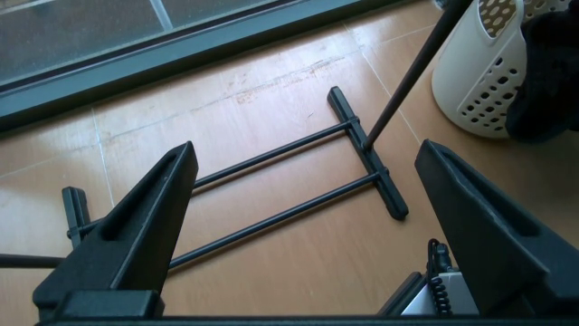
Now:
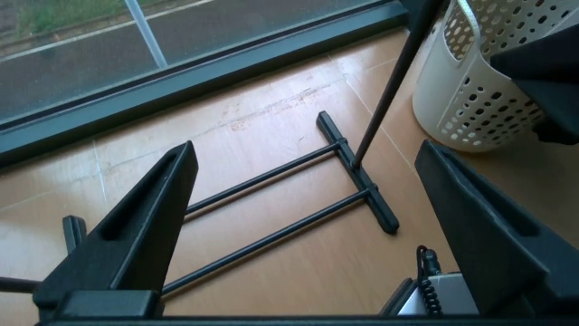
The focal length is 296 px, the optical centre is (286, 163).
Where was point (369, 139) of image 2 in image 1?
[385, 121]
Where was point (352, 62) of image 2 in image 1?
[369, 32]
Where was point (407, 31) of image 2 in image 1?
[435, 1]
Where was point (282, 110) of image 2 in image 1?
[292, 83]
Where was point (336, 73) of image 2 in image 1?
[352, 45]
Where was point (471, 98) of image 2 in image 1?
[501, 81]
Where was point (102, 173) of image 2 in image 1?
[102, 143]
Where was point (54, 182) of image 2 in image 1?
[53, 150]
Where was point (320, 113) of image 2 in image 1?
[332, 88]
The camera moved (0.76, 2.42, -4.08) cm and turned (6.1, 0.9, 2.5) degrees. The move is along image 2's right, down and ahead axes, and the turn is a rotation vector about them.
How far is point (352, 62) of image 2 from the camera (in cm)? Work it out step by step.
Match in image 1: (369, 32)
Lens distortion: small
Without the rotation = (369, 32) rotated by (-6.1, -0.9, -2.5) degrees = (356, 65)
Shift in x = 356 − 352 = 4 px, too small to triangulate
Depth by eye ≈ 104.4 cm
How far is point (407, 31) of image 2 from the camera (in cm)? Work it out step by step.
Match in image 1: (435, 1)
Lens distortion: small
Without the rotation = (435, 1) rotated by (-6.1, -0.9, -2.5) degrees = (416, 35)
Shift in x = 416 − 407 = 9 px, too small to triangulate
Depth by eye ≈ 111.1 cm
